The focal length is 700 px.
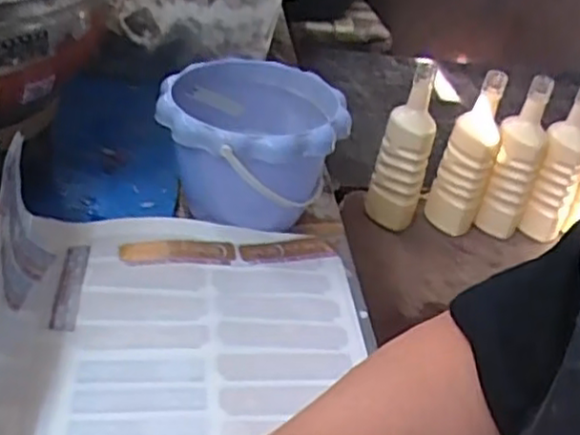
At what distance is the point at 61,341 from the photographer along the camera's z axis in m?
0.47

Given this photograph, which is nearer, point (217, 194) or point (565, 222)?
point (217, 194)

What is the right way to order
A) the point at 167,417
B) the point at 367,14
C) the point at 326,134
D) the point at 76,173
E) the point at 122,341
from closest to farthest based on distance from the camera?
the point at 167,417 → the point at 122,341 → the point at 326,134 → the point at 76,173 → the point at 367,14

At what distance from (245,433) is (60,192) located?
11.16 inches

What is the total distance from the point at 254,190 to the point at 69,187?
176 mm

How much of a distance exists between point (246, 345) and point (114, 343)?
3.59 inches

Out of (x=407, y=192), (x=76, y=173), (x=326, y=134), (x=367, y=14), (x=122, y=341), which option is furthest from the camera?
(x=367, y=14)

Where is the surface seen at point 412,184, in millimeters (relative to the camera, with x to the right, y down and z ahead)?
(186, -50, 1075)

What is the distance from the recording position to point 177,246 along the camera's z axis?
0.55 metres

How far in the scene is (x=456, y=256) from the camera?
1.10m

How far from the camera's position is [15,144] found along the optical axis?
497 millimetres

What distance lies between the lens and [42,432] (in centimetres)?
41.2

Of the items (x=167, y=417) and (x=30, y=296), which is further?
(x=30, y=296)

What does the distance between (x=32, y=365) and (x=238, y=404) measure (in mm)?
136

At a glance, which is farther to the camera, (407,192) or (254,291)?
(407,192)

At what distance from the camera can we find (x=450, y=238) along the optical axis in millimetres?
1131

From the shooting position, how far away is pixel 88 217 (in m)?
0.59

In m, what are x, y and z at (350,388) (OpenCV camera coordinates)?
(0.026, 0.075, 0.308)

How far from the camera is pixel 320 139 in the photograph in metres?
0.54

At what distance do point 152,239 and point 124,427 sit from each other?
0.17 metres

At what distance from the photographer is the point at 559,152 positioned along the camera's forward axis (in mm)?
1106

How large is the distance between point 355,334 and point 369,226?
624 mm

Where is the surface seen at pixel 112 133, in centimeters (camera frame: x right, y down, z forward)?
(-17.5, -8.3, 68.7)
